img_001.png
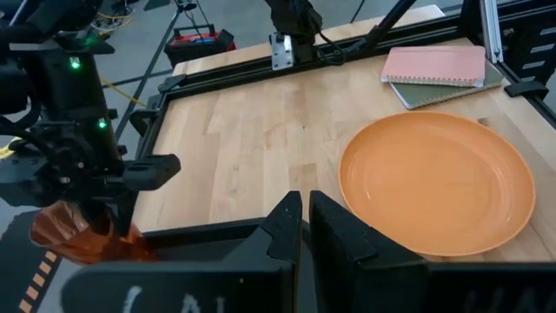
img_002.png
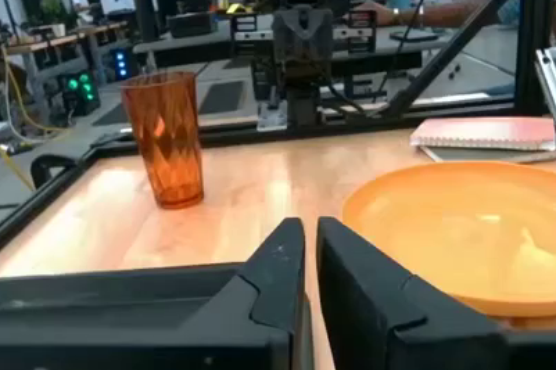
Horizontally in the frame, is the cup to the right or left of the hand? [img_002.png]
Left

